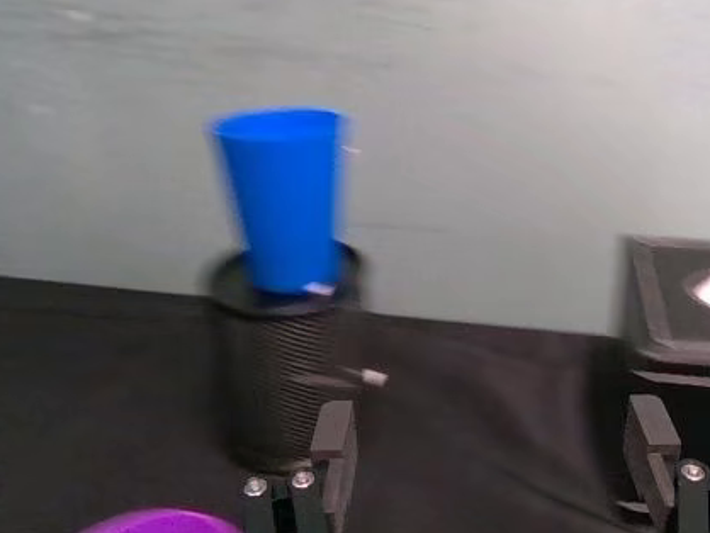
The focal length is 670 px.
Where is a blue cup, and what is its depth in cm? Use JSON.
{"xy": [282, 165], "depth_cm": 29.5}
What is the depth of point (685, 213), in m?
0.682
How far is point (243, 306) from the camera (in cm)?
31.4
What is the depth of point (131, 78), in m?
0.765
